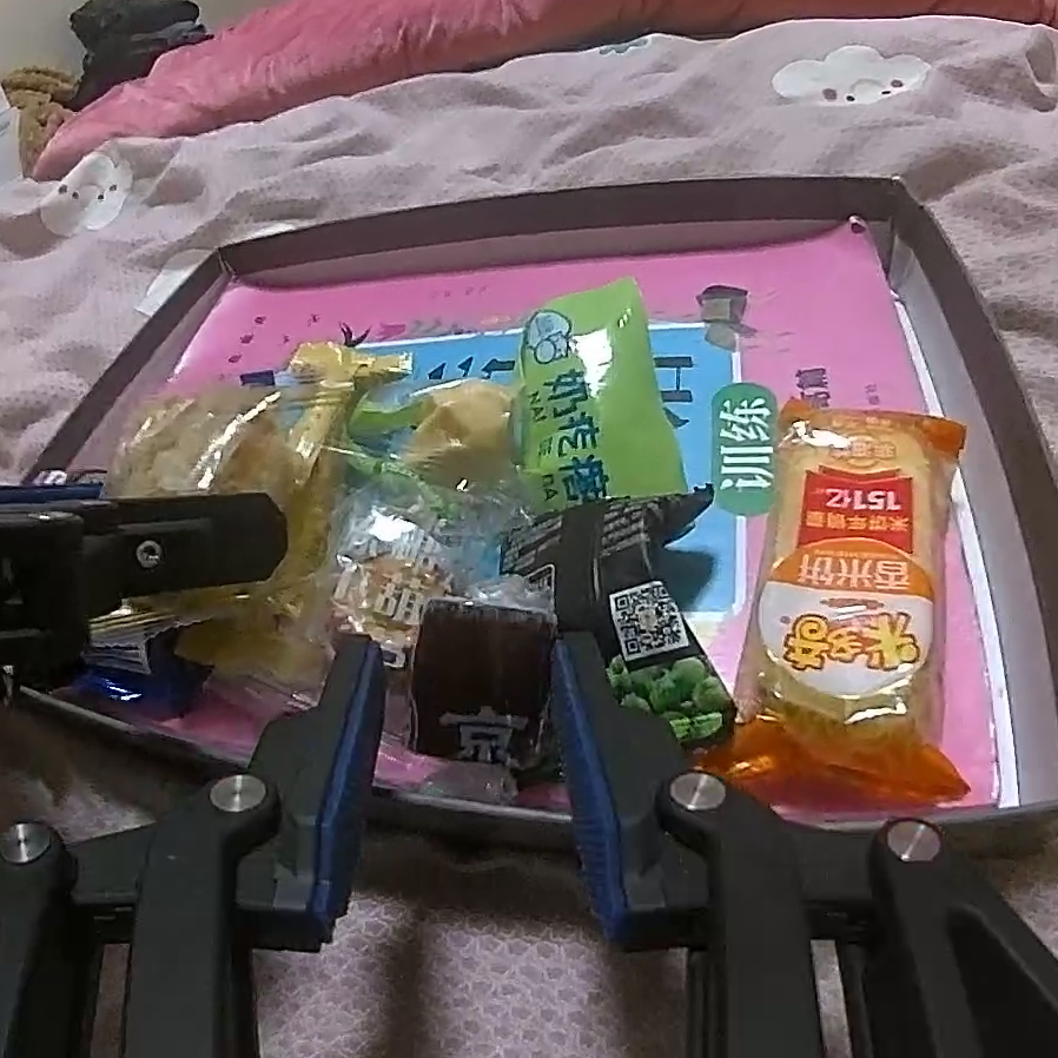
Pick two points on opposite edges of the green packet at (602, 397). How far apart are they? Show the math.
Actual span ≈ 3.8 cm
Edges: (517, 419), (656, 384)
Span in the image = √((656 - 517)² + (419 - 384)²) = 143 px
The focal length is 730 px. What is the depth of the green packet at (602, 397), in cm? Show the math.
Distance = focal length × actual span / span in the image = 730 × 3.8 / 143 = 19.4 cm
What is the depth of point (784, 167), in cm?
27.0
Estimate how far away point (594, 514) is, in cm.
15.3
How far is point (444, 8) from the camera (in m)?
0.568
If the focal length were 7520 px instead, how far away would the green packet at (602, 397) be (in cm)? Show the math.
Distance = focal length × actual span / span in the image = 7520 × 3.8 / 143 = 199.8 cm
